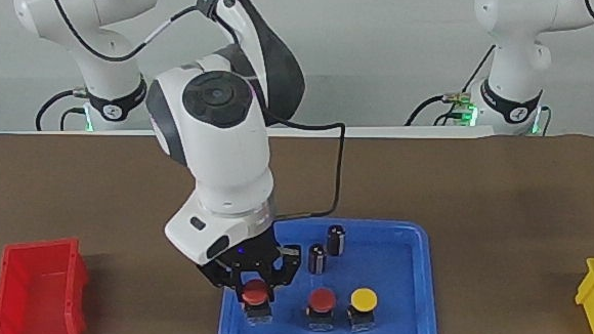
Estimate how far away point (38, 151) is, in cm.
120.6
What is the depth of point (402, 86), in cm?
194.6
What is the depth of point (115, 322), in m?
0.992
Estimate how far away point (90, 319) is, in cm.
99.3
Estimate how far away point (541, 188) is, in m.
1.169
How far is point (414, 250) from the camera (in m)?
1.067
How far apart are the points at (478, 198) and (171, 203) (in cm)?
56.2
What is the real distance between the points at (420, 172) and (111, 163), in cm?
58.6
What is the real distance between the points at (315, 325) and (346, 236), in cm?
18.5
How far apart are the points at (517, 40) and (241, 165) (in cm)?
75.7
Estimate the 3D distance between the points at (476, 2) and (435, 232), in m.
0.423
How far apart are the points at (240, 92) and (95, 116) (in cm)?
81.4
